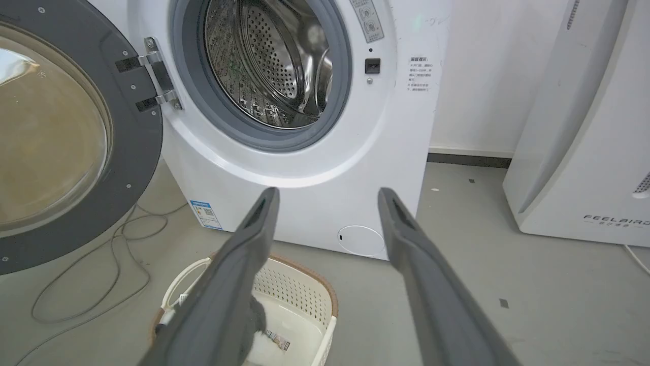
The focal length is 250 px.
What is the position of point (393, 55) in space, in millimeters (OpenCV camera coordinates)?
(99, -178, 355)

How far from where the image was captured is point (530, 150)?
63.5 centimetres

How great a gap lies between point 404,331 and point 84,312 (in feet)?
2.57

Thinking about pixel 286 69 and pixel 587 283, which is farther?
pixel 286 69

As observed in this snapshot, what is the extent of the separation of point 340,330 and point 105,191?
1.752 feet

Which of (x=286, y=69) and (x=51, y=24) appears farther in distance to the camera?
(x=286, y=69)

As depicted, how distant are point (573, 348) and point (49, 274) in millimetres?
1339

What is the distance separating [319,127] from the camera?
1.520ft

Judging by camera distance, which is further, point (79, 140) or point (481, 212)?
point (481, 212)

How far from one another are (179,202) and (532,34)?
4.085ft

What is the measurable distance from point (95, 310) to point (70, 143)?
473 mm

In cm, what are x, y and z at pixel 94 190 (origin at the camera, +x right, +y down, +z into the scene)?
(-40.9, 1.9, 43.5)

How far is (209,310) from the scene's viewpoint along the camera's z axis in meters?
0.06

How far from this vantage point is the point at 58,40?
340 mm

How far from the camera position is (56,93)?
0.36 meters

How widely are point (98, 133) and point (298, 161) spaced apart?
1.159 ft

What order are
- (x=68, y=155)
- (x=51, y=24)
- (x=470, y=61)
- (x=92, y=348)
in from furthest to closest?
1. (x=470, y=61)
2. (x=92, y=348)
3. (x=68, y=155)
4. (x=51, y=24)

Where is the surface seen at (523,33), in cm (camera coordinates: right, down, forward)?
(55.0, -40.1, 66.3)

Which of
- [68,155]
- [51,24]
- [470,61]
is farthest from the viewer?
[470,61]

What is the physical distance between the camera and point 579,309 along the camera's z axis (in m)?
0.50

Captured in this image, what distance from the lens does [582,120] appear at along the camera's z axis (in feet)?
1.57

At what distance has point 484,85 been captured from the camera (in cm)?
76.9

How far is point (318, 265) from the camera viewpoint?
2.153 feet
